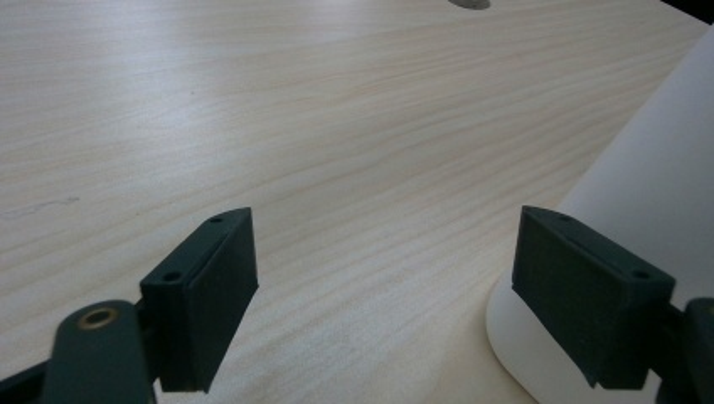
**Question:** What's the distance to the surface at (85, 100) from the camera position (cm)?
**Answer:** ~20.1 cm.

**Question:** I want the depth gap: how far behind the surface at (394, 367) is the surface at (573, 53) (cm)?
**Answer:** ~18.1 cm.

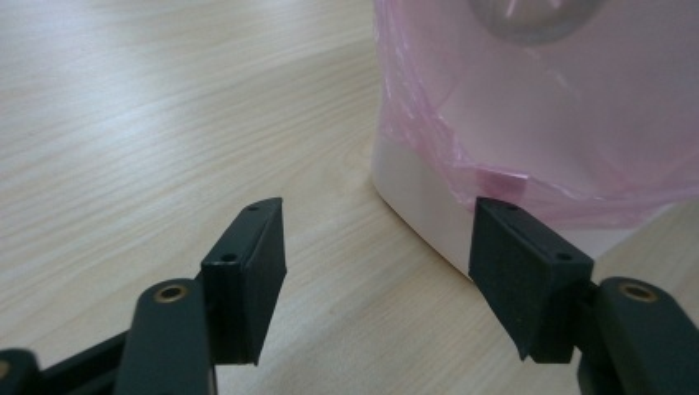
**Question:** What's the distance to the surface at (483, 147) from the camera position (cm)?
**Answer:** ~12.1 cm.

